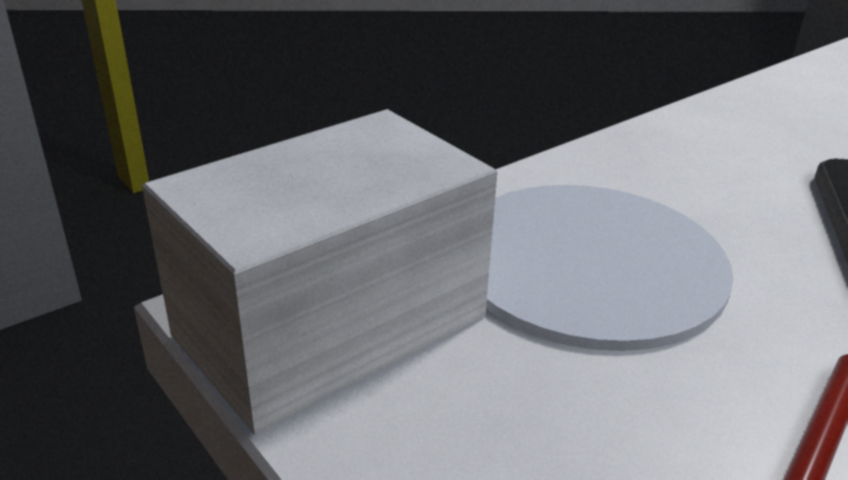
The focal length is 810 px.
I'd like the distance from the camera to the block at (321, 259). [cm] 19.5 centimeters
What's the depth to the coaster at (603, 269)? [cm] 26.8 centimeters
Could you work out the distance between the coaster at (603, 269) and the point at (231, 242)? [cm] 13.1 centimeters
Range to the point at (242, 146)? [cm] 218.9 centimeters
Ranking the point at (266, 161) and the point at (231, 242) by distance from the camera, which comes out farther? the point at (266, 161)
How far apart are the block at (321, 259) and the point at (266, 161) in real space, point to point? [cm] 4.3 centimeters
